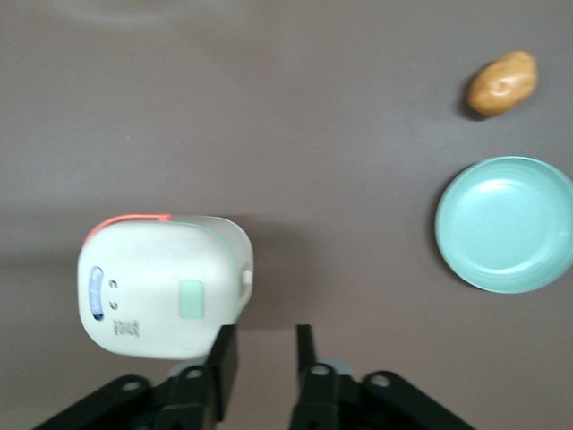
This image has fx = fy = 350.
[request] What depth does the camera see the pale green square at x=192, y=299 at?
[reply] 0.382m
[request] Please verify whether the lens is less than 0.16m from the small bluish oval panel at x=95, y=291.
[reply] no
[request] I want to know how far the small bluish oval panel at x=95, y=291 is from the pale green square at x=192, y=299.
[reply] 0.116m
